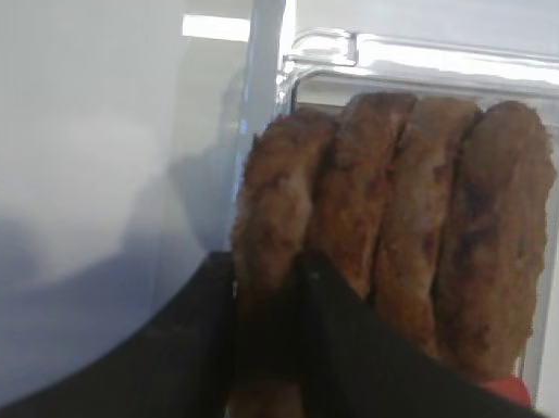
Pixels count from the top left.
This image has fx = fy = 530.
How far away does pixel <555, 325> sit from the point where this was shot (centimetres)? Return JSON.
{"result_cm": 23.3}

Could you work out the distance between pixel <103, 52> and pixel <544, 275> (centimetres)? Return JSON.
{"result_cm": 19.6}

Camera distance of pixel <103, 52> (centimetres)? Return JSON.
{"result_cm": 18.2}

